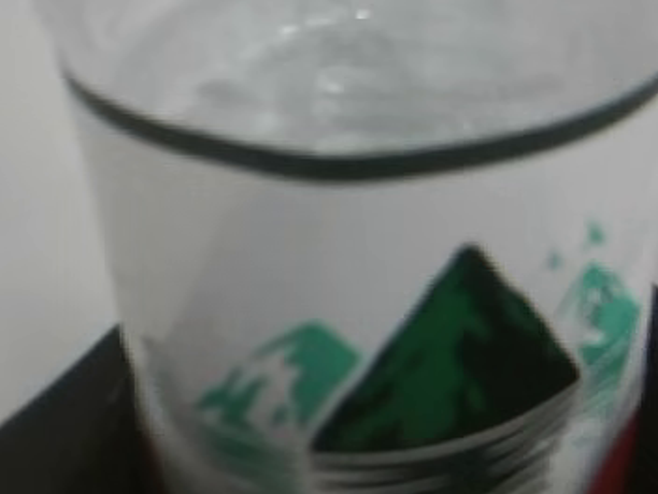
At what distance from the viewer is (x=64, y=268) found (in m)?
0.32

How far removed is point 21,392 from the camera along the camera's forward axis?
29.7 cm

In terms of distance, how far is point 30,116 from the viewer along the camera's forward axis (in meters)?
0.32

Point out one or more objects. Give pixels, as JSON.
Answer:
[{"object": "bottle", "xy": [376, 281]}]

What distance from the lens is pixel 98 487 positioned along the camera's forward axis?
0.08 m

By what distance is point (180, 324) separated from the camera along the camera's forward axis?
105mm

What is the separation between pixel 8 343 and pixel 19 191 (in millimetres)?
50

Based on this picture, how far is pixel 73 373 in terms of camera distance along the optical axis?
0.10 metres

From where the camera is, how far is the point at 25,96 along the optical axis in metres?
0.32

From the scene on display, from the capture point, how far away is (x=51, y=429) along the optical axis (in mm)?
86

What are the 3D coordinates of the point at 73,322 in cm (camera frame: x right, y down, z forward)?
(-8.3, 2.4, 31.8)

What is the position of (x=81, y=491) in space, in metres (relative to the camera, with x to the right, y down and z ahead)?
(-0.019, 0.019, 0.078)
